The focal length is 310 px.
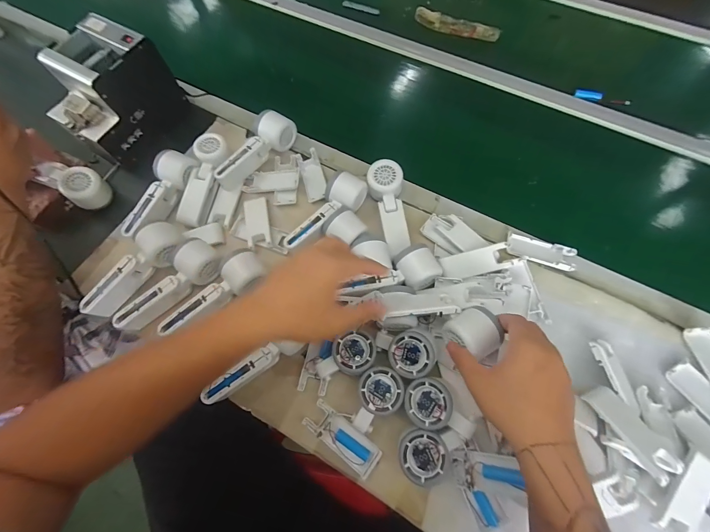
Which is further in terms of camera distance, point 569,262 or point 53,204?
point 53,204

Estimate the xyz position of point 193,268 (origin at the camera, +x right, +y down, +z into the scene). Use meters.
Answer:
(-0.247, 0.003, 0.471)

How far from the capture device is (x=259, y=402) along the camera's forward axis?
16.91 inches

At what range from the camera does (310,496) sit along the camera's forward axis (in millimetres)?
491

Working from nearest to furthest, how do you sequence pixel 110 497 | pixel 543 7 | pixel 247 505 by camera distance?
1. pixel 247 505
2. pixel 543 7
3. pixel 110 497

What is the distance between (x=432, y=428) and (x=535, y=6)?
3.195ft

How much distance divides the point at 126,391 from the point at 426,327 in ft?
1.150

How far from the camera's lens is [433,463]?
1.171ft

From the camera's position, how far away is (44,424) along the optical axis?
9.84 inches

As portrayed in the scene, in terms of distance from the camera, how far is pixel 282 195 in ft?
1.798

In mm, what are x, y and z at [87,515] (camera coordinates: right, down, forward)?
(-807, 753, 930)

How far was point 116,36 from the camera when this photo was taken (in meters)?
0.494

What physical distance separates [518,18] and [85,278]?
3.592 feet

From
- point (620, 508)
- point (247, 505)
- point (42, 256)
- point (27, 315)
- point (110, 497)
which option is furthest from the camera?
point (110, 497)

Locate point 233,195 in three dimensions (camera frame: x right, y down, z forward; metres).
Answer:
(-0.215, -0.126, 0.547)

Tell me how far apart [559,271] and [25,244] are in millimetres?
750

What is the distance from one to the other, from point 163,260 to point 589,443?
0.630 metres

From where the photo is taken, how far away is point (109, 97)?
19.43 inches

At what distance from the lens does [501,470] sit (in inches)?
13.27

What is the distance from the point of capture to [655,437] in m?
0.368

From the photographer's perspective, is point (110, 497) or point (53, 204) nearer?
point (53, 204)

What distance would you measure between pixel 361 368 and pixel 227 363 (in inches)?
6.63

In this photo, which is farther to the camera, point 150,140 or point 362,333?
point 150,140
